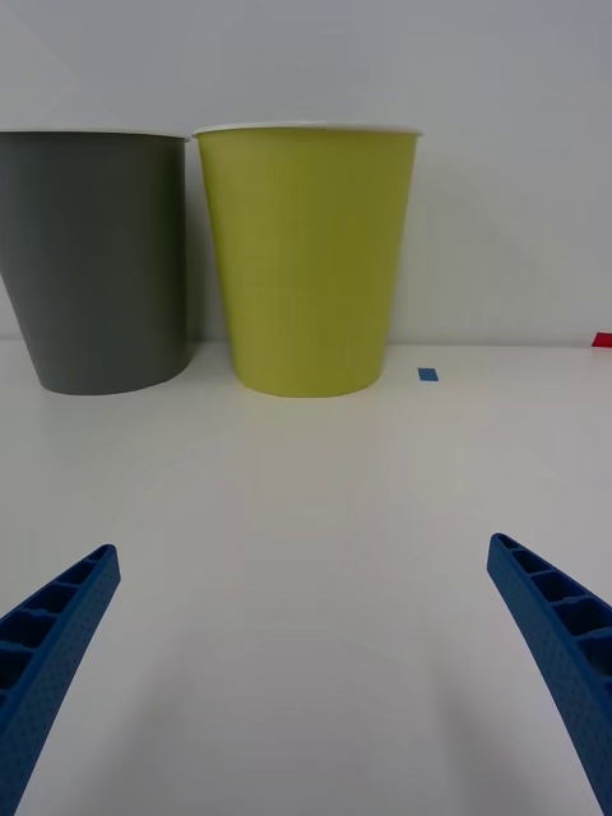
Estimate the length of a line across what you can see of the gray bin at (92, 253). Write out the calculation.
Physical span ≈ 22.9 cm
Edge pixels: (91, 131), (95, 393)
Apparent span = √((95 - 91)² + (393 - 131)²) = 262 px
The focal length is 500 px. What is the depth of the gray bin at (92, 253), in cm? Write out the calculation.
Depth = focal length · physical span / apparent span = 500 · 22.9 / 262 = 43.7 cm
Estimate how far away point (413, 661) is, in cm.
22.2
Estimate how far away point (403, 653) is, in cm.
22.6
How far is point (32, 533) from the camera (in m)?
0.301
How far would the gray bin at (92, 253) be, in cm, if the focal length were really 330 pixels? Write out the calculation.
Depth = focal length · physical span / apparent span = 330 · 22.9 / 262 = 28.8 cm
